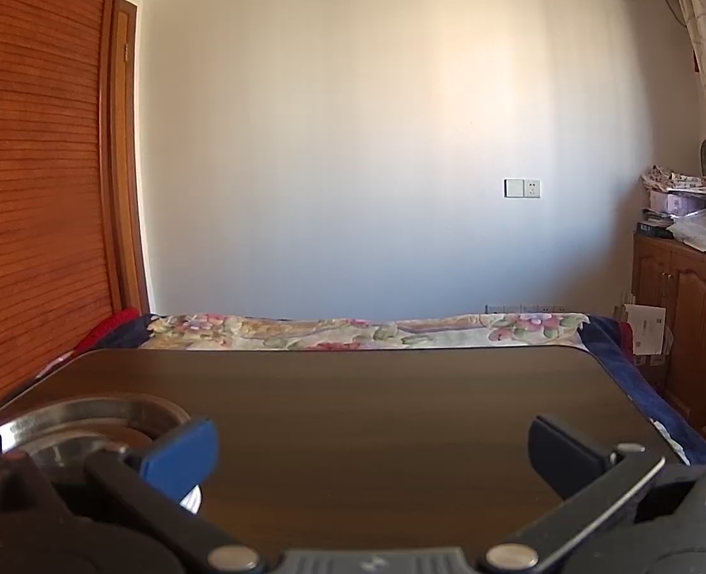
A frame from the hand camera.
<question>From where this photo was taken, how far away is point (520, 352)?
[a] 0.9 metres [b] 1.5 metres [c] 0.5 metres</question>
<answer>[c]</answer>
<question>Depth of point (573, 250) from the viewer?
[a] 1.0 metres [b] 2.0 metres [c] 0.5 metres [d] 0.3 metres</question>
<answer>[b]</answer>
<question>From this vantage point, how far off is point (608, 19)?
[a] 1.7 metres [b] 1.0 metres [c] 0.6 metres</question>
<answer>[a]</answer>
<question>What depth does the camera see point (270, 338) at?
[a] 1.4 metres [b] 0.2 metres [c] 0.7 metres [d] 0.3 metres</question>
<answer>[a]</answer>
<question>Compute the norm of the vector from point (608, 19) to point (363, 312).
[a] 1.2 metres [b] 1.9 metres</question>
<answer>[b]</answer>
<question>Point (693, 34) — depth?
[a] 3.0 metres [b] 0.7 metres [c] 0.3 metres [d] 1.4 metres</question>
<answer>[d]</answer>
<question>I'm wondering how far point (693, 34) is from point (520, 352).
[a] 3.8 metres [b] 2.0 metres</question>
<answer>[b]</answer>
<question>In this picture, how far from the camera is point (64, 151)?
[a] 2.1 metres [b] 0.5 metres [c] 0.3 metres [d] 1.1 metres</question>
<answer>[d]</answer>
